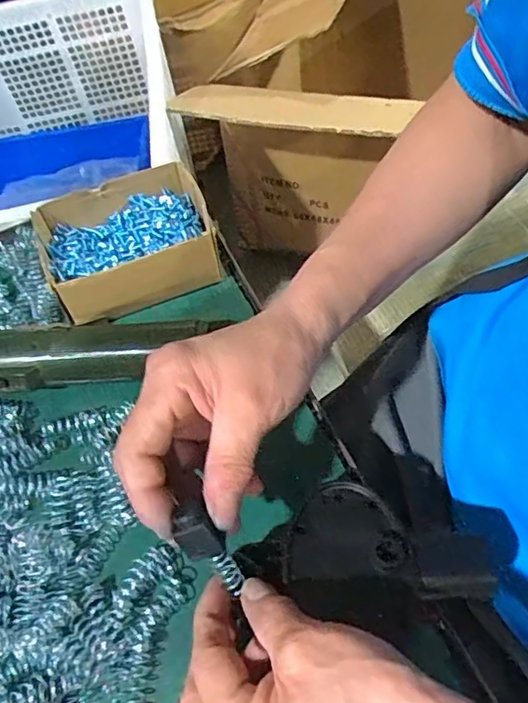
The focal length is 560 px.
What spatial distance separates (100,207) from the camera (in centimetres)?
46.3

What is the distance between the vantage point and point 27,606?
0.317 m

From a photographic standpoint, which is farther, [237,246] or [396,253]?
[237,246]

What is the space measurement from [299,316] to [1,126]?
4.071 feet

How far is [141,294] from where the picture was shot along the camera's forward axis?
425 millimetres

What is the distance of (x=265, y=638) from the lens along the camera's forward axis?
0.806 feet

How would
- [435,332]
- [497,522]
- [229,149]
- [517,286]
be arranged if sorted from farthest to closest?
[229,149]
[435,332]
[517,286]
[497,522]

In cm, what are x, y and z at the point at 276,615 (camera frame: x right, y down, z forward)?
(0.6, 11.6, 24.5)

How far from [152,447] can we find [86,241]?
10.54 inches

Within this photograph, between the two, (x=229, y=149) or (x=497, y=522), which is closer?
(x=497, y=522)

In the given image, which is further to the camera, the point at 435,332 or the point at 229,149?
the point at 229,149

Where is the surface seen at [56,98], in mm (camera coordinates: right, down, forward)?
(-457, -557, 1236)

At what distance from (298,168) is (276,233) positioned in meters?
0.143

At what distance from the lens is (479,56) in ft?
0.970

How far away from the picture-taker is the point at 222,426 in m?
0.260

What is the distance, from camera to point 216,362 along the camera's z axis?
0.260 meters

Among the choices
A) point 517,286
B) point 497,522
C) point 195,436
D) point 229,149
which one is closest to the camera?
point 195,436

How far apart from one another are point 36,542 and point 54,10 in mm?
1113

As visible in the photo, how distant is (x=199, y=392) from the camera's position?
0.258 meters

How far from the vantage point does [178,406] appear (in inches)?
10.09

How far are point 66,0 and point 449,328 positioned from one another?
1059mm

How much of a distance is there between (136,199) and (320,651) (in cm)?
36.7

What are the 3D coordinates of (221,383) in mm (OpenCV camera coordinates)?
(-20, 15, 260)
